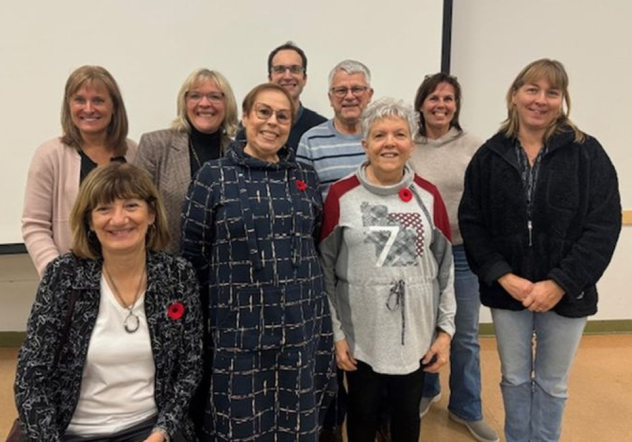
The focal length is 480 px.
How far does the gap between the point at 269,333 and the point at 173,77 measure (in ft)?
6.03

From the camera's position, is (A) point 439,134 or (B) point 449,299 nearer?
(B) point 449,299

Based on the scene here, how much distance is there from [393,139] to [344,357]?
744 mm

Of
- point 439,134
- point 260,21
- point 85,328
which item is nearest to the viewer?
point 85,328

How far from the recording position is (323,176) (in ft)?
5.98

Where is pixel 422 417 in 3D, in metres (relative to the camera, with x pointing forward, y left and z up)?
(2.41, -0.54, -0.99)

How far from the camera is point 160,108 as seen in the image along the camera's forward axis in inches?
108

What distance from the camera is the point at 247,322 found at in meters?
1.42

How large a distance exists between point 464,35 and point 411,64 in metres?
0.45

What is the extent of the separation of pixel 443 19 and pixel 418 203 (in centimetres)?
163

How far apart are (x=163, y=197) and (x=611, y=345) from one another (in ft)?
10.2

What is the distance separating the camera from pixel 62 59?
8.50 feet

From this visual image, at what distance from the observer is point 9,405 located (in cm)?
253

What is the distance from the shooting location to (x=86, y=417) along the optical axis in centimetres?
134

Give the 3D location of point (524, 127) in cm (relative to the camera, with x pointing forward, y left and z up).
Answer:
(169, -74, 33)

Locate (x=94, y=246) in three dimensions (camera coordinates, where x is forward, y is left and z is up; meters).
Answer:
(1.37, 0.64, -0.07)

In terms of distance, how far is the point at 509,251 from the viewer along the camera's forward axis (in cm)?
168

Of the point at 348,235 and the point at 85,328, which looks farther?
the point at 348,235

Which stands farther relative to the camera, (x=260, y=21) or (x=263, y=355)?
(x=260, y=21)

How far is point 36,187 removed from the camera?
1.67 meters

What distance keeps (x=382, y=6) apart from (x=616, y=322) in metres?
2.70

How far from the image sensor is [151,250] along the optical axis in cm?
144

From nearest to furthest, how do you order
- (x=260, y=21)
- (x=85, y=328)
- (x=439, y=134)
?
1. (x=85, y=328)
2. (x=439, y=134)
3. (x=260, y=21)
